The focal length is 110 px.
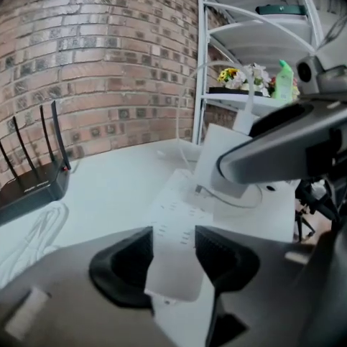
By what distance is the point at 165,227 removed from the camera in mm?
153

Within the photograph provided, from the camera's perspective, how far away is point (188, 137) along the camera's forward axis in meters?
0.676

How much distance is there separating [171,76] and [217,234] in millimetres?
633

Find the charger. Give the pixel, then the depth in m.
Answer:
[212,151], 0.084 m

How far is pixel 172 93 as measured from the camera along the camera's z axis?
476mm

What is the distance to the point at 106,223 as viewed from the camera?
5.75 inches

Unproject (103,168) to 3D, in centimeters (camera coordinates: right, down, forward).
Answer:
(-21.3, -1.6, 29.3)

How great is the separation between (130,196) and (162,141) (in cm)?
41.7

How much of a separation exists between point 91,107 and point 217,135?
1.490ft

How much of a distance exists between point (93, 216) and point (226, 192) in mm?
203

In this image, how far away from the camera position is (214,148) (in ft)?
0.272

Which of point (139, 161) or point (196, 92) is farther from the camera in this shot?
point (196, 92)

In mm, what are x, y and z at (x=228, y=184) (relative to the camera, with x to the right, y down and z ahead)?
(47, 9, 87)

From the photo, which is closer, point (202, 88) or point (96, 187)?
point (96, 187)

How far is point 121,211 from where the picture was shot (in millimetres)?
173

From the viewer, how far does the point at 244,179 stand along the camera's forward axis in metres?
0.068

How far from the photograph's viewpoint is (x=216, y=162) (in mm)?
86

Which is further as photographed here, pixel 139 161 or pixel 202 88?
pixel 202 88
